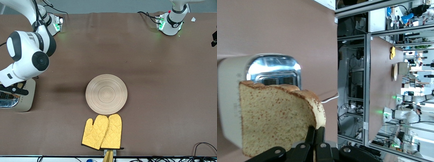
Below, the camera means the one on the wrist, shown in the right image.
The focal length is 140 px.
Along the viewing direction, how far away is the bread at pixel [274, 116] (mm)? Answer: 180 mm
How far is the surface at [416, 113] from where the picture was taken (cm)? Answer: 175.7 cm
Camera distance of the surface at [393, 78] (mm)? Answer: 2340 mm
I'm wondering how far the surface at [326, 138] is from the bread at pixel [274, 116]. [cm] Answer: 71.0 cm
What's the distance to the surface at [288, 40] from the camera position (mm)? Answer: 565 mm
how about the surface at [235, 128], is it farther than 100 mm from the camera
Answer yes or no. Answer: Yes
